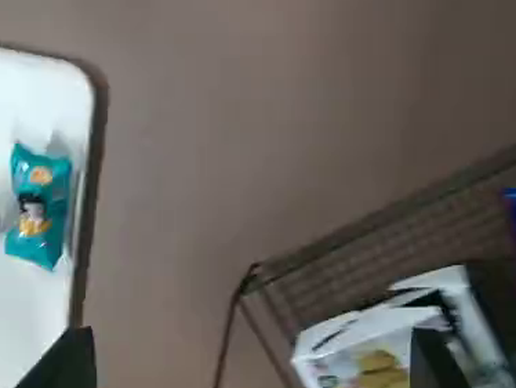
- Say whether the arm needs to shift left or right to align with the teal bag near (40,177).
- From what I can see, left.
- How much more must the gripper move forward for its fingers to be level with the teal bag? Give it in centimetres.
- Roughly 33.0 centimeters.
